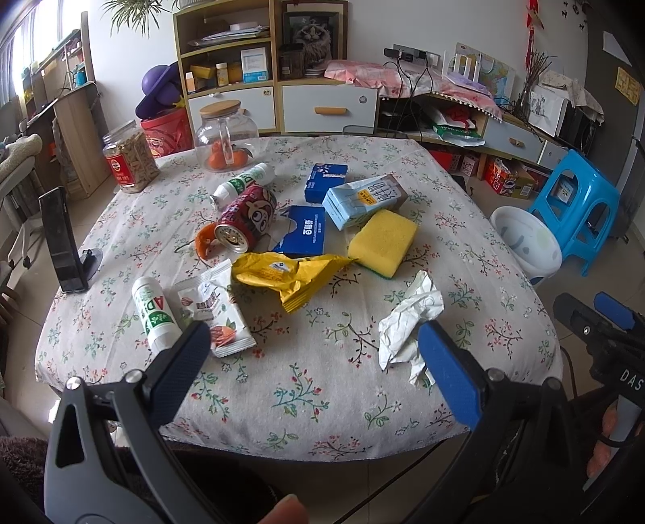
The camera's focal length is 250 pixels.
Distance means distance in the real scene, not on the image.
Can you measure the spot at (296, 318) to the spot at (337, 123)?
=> 873 mm.
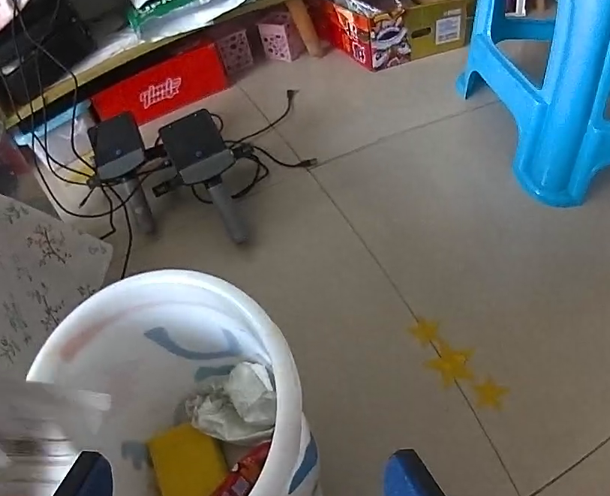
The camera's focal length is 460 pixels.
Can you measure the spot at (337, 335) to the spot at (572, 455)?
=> 345 mm.
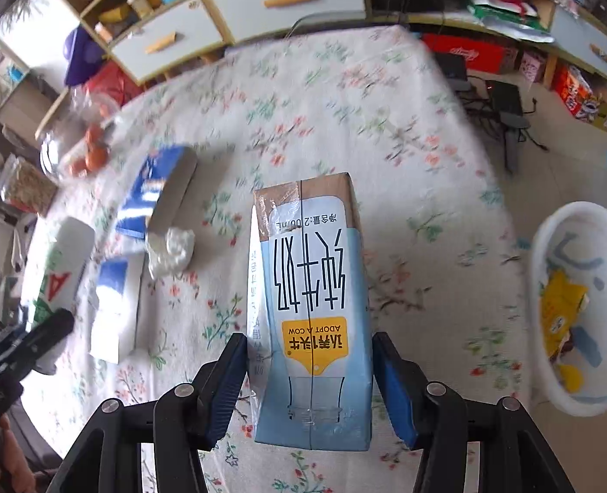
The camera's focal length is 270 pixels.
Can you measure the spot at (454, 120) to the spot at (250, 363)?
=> 231 mm.
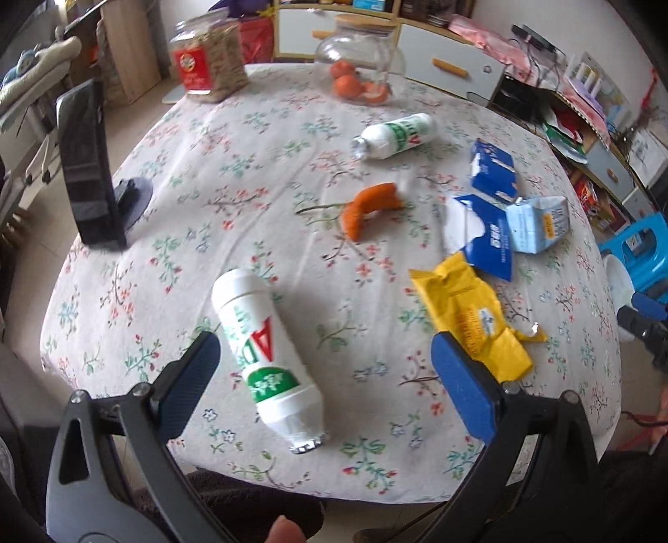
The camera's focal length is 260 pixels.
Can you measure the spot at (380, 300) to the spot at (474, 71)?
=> 872 mm.
